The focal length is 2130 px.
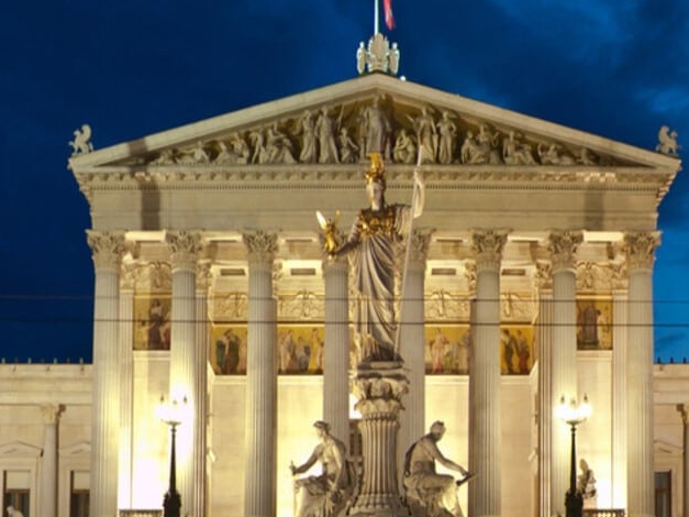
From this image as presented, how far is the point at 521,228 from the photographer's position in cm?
6407

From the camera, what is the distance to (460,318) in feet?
238

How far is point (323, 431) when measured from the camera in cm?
4094

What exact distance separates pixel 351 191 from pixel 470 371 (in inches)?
257

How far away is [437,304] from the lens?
72527 millimetres

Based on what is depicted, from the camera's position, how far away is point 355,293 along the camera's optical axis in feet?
124

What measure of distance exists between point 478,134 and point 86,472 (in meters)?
19.3

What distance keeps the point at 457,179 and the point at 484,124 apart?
1858mm

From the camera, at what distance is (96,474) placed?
63.6 m

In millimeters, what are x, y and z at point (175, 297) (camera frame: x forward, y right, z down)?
(64190, -5104, 1177)

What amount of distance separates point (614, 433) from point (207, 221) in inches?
548

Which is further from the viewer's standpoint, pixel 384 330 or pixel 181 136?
pixel 181 136

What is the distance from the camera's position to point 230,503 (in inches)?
2780

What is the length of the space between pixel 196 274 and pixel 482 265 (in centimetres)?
877

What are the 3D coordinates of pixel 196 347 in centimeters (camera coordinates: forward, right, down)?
(6402, -446, 266)

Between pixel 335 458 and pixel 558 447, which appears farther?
pixel 558 447

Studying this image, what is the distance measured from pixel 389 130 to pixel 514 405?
12.6 metres

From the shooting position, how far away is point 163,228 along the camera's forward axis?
211 feet

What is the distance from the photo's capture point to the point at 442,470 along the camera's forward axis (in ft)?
213

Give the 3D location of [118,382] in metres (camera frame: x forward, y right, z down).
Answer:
(64.08, -6.81, 3.72)

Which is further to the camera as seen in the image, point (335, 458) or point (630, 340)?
point (630, 340)
